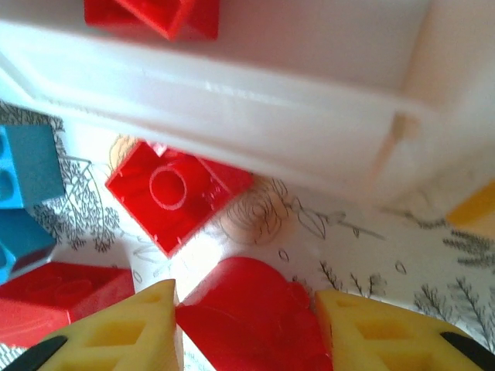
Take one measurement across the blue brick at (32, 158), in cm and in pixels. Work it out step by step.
Physical size ~ 3.1 cm
Edge pixels: (32, 126), (32, 205)
Apparent size = 205 - 126 = 79 px
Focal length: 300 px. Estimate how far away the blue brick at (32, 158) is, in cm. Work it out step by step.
Distance from the camera = focal length * physical size / apparent size = 300 * 3.1 / 79 = 11.8 cm
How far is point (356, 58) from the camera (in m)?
0.086
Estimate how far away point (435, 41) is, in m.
0.078
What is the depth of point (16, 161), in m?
0.113
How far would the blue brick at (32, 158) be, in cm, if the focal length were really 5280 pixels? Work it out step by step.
Distance from the camera = focal length * physical size / apparent size = 5280 * 3.1 / 79 = 207.2 cm
